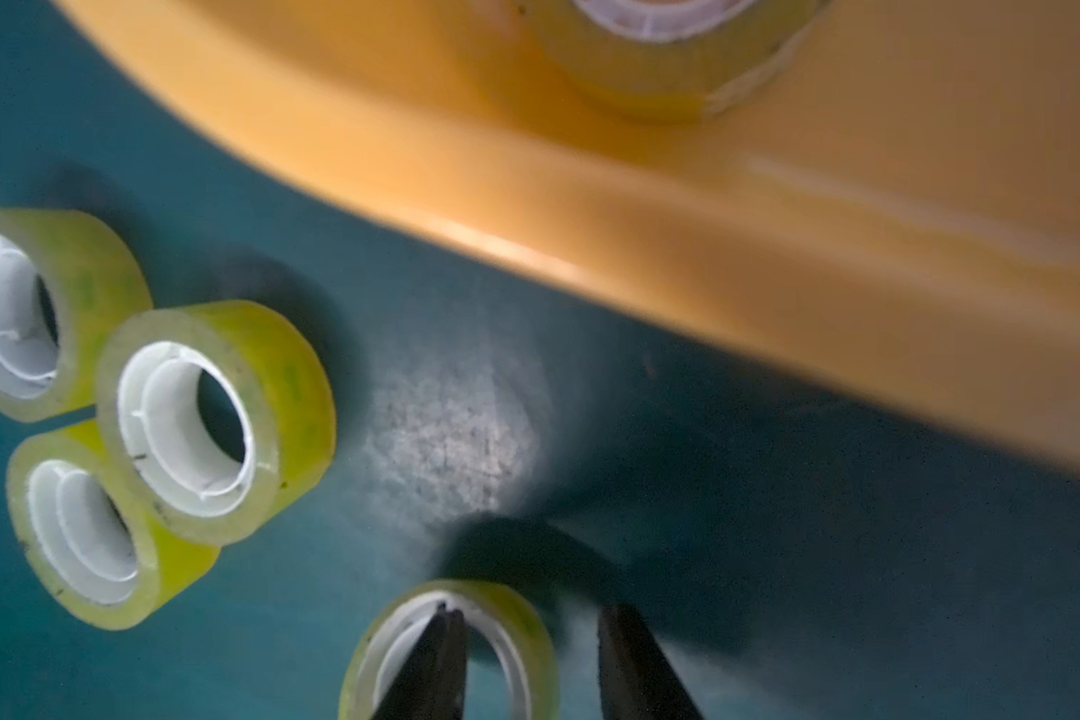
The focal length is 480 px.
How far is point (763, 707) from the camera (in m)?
0.099
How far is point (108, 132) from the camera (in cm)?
10.9
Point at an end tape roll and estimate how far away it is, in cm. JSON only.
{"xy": [110, 563], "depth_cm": 12.1}
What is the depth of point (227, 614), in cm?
13.2
